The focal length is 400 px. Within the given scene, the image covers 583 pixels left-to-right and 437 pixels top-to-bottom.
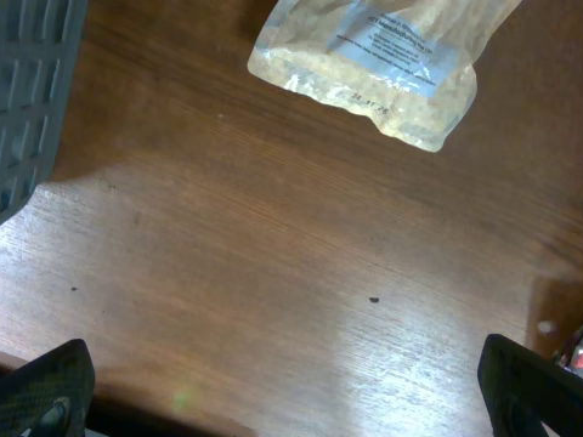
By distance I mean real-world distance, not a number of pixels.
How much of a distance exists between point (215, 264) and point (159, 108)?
0.130 m

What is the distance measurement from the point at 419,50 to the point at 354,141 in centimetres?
7.8

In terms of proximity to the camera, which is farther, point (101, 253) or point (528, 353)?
point (101, 253)

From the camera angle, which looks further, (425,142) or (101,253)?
(101,253)

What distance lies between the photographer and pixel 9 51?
187 mm

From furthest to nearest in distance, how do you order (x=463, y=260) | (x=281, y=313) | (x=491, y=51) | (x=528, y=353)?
1. (x=281, y=313)
2. (x=463, y=260)
3. (x=491, y=51)
4. (x=528, y=353)

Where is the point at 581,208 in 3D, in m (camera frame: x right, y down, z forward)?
(0.224, -0.008, 0.303)

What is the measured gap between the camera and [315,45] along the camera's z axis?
240mm

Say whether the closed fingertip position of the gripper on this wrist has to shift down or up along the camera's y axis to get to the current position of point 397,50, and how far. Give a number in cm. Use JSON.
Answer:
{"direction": "up", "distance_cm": 13.4}

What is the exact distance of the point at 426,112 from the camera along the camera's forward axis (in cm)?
26.1

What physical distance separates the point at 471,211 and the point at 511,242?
0.144 feet

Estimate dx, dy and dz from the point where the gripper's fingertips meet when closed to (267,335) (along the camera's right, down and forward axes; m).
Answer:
(-0.020, 0.071, 0.258)

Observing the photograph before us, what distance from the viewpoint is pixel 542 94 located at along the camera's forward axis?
276 millimetres

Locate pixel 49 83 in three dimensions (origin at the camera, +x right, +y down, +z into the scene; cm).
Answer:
(-14.8, -8.3, 23.8)

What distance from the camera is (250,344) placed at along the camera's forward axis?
35.7cm

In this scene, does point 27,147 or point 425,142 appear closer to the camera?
point 27,147

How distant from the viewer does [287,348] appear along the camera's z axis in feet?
1.174

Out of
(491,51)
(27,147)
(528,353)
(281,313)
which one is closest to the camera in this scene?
(528,353)

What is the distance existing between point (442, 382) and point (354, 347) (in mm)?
93

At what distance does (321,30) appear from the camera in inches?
9.35

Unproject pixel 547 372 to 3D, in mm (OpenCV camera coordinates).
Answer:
(48, 29, 73)

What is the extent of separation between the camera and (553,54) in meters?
0.267

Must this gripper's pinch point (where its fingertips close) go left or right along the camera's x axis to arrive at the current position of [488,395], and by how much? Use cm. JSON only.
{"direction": "right", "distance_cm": 4.8}

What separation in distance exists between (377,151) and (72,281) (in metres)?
0.280

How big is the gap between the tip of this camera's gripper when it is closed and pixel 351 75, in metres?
0.198

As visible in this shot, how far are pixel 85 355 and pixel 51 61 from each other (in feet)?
0.676

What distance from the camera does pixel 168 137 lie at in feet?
0.971
